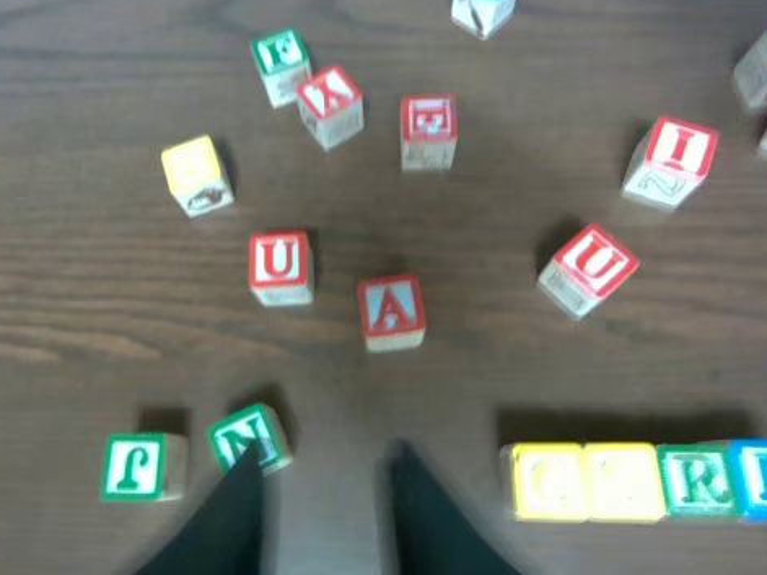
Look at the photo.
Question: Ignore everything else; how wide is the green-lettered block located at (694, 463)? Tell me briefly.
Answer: Just about 29mm.

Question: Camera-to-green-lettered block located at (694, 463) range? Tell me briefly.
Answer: Close to 222mm.

